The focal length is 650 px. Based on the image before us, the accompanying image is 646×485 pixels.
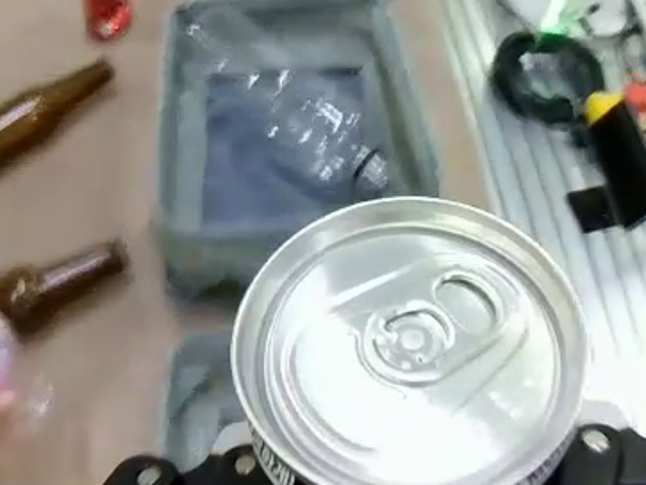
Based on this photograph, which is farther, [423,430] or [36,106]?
[36,106]

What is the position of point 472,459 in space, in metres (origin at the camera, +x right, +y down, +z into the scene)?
(0.024, 0.035, 0.097)

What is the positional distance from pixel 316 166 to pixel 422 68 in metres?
0.179

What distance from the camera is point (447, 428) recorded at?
10.0 cm

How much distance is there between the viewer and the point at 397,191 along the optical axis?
21.95 inches

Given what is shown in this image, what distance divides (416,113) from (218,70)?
0.770 feet

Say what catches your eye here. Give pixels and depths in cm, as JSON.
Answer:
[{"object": "blue can", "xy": [409, 359], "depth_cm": 10.8}]

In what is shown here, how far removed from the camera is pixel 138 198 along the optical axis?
0.580 metres

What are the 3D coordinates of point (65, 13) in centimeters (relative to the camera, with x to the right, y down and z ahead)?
(-32.0, -28.2, 72.3)

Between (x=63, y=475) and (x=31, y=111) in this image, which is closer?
(x=63, y=475)

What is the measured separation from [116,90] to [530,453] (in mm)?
640

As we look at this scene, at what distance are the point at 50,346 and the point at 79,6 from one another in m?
0.450

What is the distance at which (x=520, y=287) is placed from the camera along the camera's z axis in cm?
11.5

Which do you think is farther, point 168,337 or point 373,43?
point 373,43

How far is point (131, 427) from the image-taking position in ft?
1.549

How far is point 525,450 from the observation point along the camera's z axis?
0.319 ft

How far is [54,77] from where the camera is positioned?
0.663 meters

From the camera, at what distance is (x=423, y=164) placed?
507 mm
